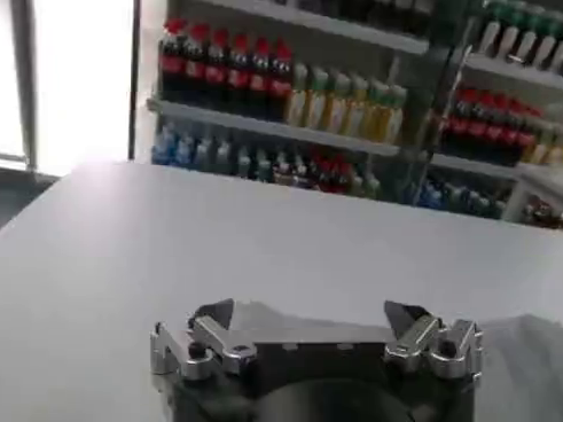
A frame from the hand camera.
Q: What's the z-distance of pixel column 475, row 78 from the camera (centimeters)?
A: 162.7 cm
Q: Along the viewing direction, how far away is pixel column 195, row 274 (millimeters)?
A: 362 mm
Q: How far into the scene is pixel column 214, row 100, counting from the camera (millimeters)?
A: 1286 mm
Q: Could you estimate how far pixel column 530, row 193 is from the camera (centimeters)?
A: 129.0 cm
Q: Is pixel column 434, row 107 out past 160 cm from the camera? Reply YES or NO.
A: NO
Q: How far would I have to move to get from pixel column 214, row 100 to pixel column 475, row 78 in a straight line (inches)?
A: 44.8 in
